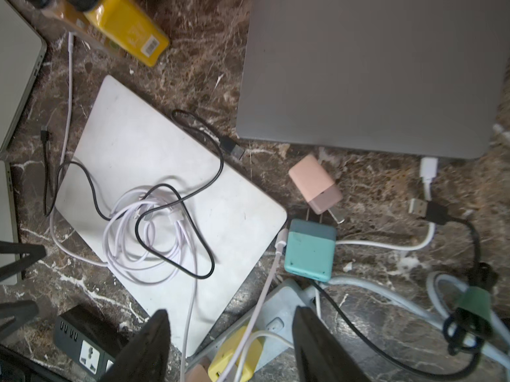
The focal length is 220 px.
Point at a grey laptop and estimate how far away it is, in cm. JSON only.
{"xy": [378, 68], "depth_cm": 19.5}
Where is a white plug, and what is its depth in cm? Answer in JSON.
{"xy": [429, 167], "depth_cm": 18.6}
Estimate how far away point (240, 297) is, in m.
0.263
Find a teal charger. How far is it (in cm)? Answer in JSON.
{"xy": [311, 250], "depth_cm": 20.1}
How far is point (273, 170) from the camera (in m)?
0.244
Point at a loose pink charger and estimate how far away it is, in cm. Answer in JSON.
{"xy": [314, 183], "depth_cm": 19.1}
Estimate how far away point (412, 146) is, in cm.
18.9
